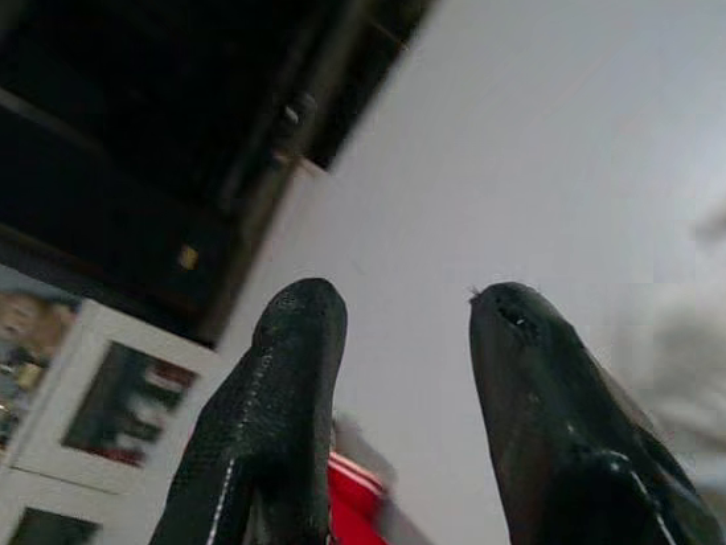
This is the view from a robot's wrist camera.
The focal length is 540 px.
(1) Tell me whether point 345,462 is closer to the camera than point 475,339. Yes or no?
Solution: No.
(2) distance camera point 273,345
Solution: 73 millimeters.
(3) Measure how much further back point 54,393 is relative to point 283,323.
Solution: 932 millimeters.
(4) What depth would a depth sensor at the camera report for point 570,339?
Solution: 75 millimeters.
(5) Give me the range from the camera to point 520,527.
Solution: 70 millimeters.
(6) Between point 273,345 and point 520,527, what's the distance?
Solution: 40 millimeters.
